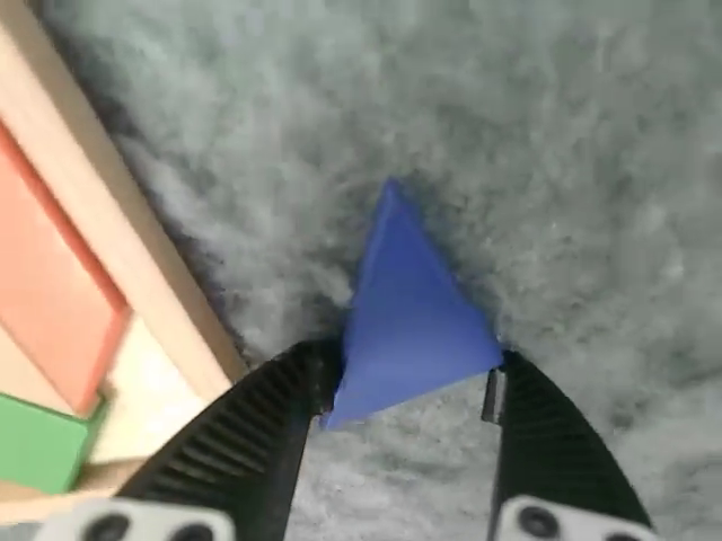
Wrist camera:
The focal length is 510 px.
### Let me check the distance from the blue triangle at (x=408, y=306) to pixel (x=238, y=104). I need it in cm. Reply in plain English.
The distance is about 4.8 cm.

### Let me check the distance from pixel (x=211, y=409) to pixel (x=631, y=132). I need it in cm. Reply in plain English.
The distance is about 8.8 cm.

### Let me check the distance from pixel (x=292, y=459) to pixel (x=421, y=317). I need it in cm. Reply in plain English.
The distance is about 3.7 cm.

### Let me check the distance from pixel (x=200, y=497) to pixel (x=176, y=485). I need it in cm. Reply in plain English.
The distance is about 0.4 cm.

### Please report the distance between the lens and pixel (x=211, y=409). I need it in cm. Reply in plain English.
It's roughly 9.5 cm from the lens.

